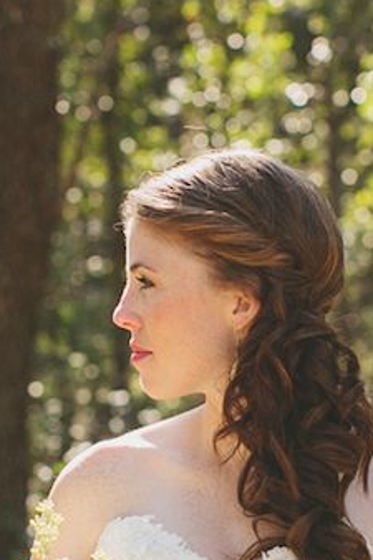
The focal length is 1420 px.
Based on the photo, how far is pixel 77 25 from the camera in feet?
30.9

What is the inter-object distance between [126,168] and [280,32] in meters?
1.40

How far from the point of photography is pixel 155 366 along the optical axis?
2.37 m

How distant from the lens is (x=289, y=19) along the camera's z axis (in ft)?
32.5

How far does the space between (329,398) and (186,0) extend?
729 cm

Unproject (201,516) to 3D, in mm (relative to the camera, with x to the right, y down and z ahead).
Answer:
(26, 400, 2385)

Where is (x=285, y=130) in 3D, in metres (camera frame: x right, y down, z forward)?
(0.68, -1.02, 9.93)

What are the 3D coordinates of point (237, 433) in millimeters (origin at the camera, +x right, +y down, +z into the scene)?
(88, 261, 2408)

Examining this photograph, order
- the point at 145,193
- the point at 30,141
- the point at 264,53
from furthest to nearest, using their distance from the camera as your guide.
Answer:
the point at 264,53 > the point at 30,141 > the point at 145,193

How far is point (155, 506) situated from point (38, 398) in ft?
21.2

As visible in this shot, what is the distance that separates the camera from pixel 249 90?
9756 mm

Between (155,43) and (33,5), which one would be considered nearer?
(33,5)

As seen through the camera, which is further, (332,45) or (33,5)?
(332,45)

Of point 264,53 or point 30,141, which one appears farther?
point 264,53

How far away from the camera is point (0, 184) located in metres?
6.60

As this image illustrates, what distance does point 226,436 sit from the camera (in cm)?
243

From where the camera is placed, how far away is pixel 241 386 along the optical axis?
239cm

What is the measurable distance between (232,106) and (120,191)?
0.95 meters

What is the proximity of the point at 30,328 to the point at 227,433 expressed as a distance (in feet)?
14.6

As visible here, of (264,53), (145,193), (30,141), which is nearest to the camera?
(145,193)

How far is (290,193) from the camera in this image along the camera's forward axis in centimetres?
236

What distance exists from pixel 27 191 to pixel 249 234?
4.40 meters

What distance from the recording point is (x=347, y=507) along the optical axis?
2.34 metres
